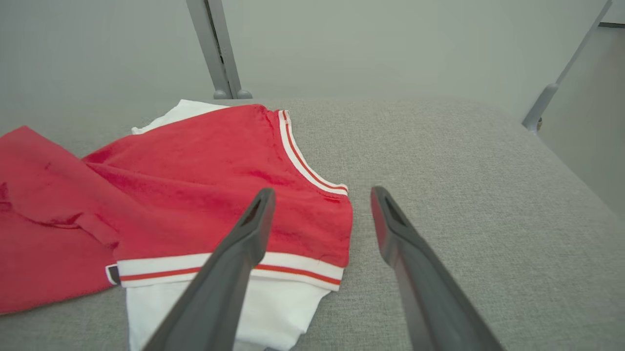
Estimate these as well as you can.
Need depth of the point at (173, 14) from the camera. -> ~54.8 cm.
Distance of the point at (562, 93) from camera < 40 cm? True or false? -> False.
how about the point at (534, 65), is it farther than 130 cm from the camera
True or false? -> False.
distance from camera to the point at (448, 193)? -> ~24.1 cm.
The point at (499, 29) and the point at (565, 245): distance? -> ~63.4 cm.
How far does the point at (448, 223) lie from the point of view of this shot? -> ~21.6 cm.
